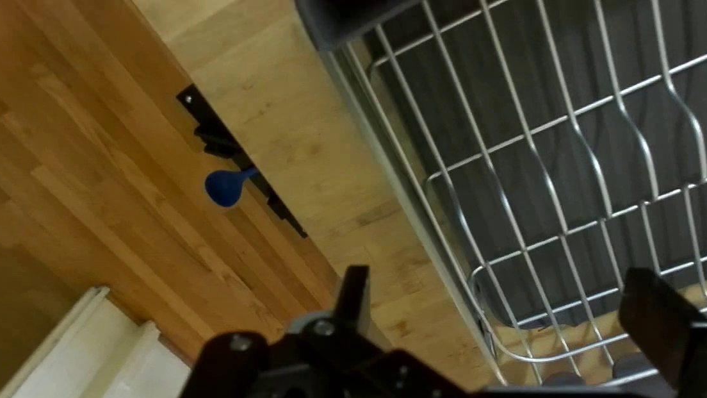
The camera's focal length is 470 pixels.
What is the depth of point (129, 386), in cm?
143.3
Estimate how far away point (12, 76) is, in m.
1.216
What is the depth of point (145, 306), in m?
1.596
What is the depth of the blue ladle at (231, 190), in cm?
103.7
